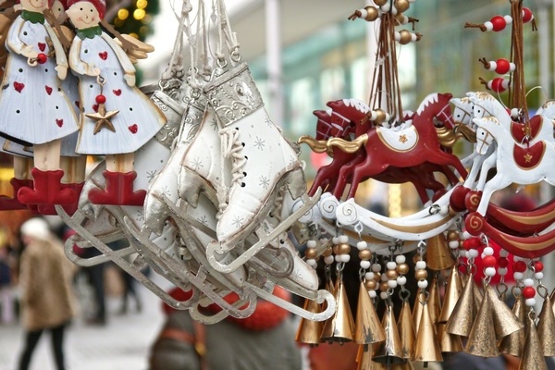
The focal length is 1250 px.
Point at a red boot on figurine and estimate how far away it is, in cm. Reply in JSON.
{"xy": [46, 190], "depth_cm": 64.7}
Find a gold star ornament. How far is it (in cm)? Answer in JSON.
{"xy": [103, 118], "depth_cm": 64.7}
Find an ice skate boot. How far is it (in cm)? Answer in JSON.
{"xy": [251, 157], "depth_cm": 62.8}
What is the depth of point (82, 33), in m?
0.65
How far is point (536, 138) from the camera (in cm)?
67.5
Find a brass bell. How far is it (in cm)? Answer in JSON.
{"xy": [483, 332], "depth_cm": 66.6}
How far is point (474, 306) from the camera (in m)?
0.68
